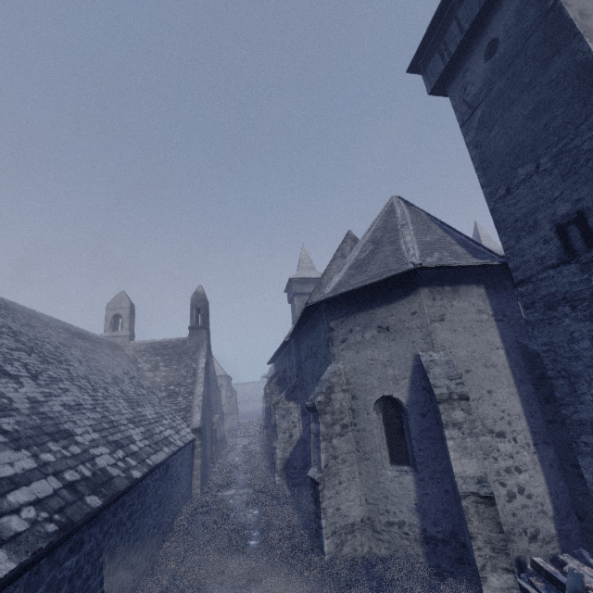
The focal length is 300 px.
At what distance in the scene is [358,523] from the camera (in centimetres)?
809

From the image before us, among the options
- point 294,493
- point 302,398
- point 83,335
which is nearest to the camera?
point 294,493

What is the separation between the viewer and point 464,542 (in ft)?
22.0

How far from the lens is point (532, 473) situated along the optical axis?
7.14 meters

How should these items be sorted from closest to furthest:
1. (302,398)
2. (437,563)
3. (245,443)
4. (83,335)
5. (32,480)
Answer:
(32,480), (437,563), (302,398), (83,335), (245,443)

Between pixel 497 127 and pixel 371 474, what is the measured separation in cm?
1028

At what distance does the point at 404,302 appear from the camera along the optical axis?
8531 millimetres

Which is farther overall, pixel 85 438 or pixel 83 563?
pixel 85 438

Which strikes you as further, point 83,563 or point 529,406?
point 529,406

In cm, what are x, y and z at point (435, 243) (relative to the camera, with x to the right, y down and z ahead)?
(442, -170, 946)

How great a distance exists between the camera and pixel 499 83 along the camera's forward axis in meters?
7.99

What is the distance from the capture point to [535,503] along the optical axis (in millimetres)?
6926

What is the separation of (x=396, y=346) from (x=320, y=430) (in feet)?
10.6

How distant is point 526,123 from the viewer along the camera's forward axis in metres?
7.31

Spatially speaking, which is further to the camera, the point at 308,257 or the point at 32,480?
the point at 308,257

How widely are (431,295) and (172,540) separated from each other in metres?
10.7

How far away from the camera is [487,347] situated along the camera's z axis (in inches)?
315

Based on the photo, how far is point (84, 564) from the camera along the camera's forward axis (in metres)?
5.07

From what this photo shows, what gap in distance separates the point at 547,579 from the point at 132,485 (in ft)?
28.9

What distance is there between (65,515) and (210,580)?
15.6ft

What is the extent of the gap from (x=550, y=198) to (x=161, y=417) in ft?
50.5

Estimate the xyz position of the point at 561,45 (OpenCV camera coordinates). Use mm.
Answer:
(5761, -5458, 6457)

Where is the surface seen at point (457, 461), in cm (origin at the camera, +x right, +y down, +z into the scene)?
(339, 349, 625)
